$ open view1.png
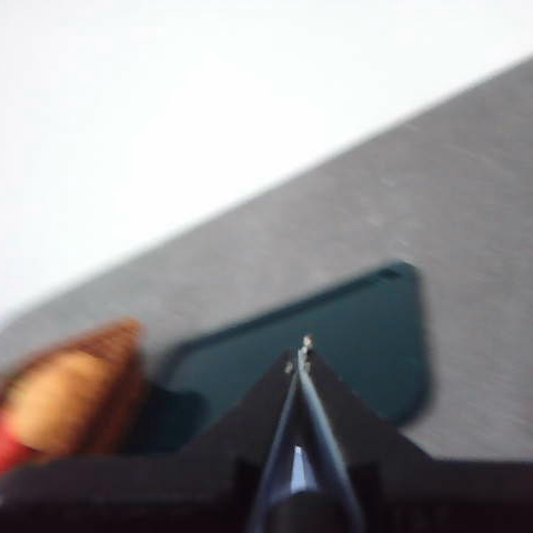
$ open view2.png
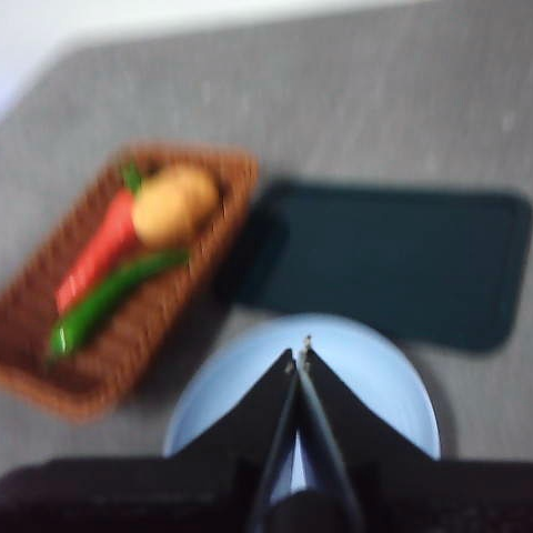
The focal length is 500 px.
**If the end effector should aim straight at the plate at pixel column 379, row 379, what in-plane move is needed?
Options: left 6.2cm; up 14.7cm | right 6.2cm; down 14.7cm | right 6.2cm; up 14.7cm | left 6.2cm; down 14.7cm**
right 6.2cm; down 14.7cm

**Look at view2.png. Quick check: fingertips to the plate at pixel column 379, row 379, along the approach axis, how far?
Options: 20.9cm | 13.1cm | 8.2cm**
20.9cm

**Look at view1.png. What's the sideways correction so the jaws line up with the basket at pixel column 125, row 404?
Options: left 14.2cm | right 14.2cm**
left 14.2cm

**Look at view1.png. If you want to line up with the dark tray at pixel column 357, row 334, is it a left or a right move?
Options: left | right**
right

